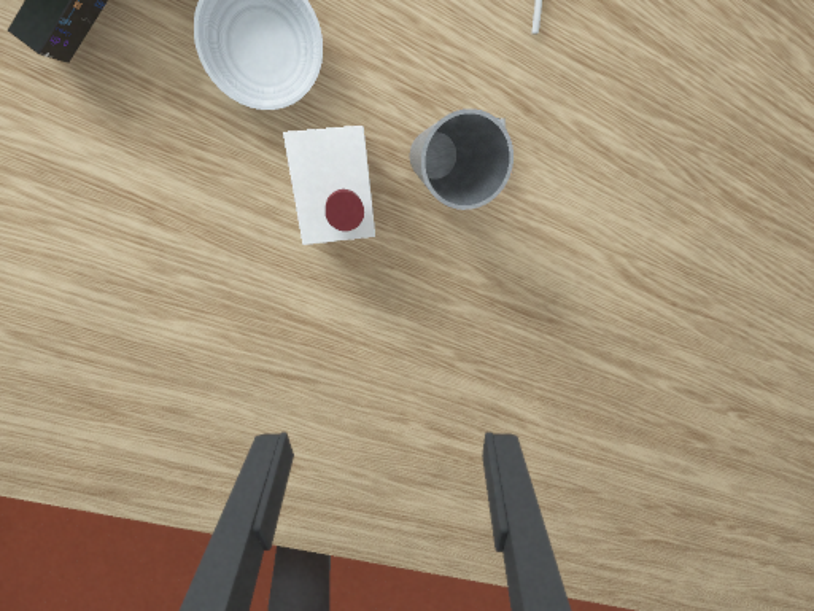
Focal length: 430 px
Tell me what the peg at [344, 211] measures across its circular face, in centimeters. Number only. 3.0
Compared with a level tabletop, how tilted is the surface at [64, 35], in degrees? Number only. 90
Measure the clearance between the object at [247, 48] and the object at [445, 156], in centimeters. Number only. 9.3
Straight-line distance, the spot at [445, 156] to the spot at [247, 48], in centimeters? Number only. 18.7
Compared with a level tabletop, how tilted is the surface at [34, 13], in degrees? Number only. 0
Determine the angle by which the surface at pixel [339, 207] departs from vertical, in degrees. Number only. 90
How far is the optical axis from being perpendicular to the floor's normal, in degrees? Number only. 67
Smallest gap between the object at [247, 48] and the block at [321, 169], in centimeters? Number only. 1.9
